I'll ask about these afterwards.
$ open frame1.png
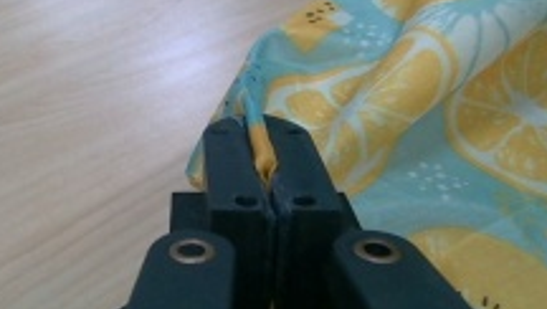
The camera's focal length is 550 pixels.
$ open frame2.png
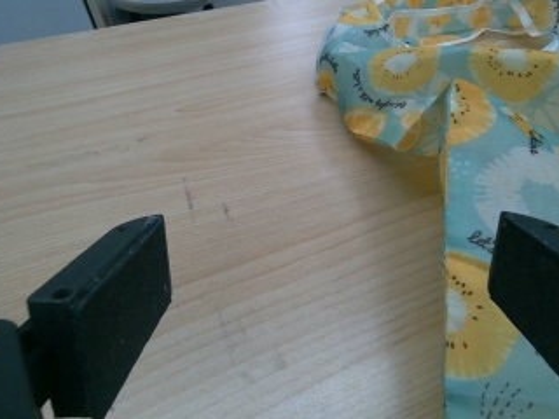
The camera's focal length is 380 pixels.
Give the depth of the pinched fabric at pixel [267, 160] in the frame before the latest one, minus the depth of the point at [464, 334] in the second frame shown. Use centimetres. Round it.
-4 centimetres

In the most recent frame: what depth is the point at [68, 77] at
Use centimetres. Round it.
34 centimetres

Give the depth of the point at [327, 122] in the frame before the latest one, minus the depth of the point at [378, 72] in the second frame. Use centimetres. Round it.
-10 centimetres

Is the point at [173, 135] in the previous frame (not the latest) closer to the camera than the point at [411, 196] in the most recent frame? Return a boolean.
false

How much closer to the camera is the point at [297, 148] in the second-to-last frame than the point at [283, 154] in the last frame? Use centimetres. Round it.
17 centimetres

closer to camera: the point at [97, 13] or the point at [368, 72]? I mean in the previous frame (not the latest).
the point at [368, 72]

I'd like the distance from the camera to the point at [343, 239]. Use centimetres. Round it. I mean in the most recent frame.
22 centimetres

